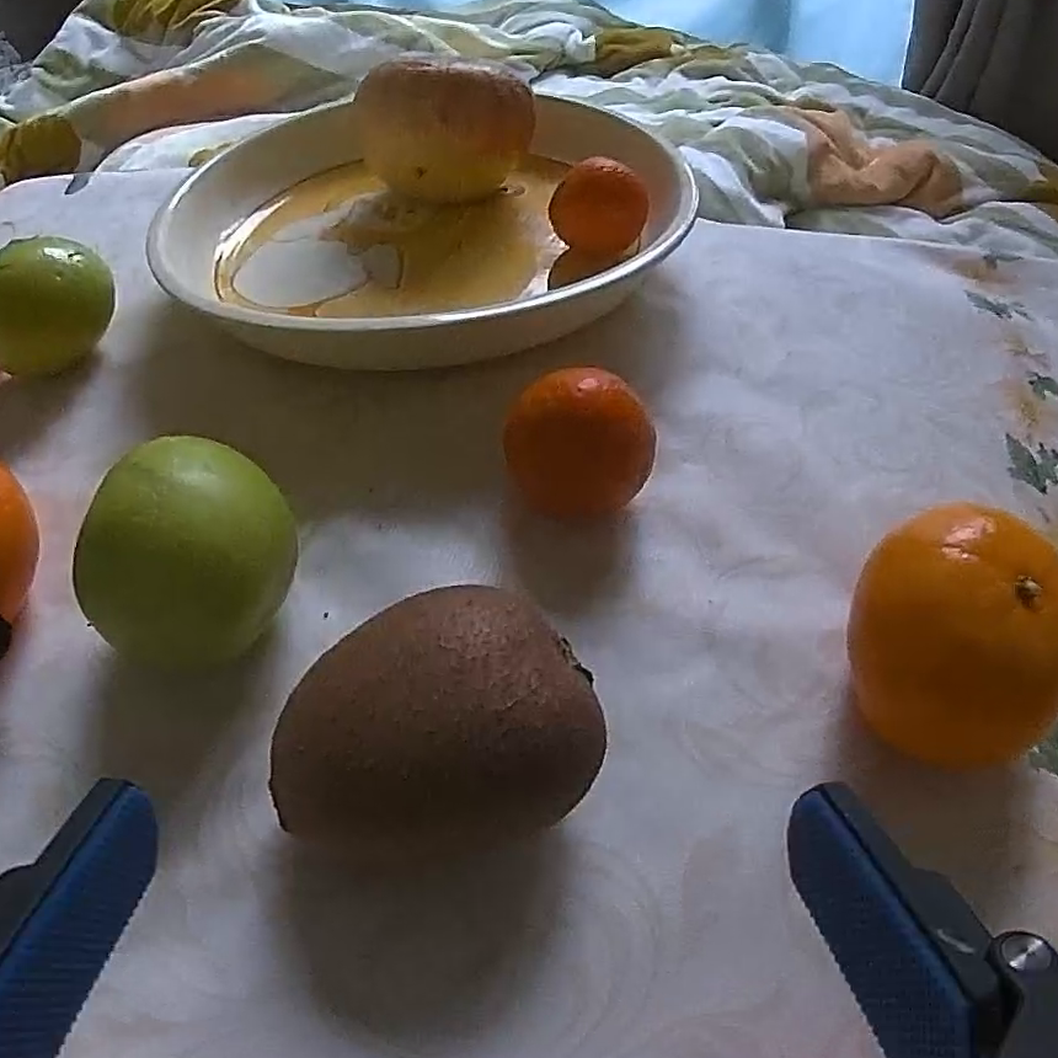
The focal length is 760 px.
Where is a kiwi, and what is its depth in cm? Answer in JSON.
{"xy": [448, 726], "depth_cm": 12.4}
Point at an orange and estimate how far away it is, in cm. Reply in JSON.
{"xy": [967, 620], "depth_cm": 12.2}
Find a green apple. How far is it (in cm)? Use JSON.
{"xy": [188, 549], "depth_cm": 14.4}
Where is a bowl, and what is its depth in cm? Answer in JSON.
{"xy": [571, 132], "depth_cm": 28.8}
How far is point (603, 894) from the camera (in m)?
0.141
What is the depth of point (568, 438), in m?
0.174
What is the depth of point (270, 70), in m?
0.766
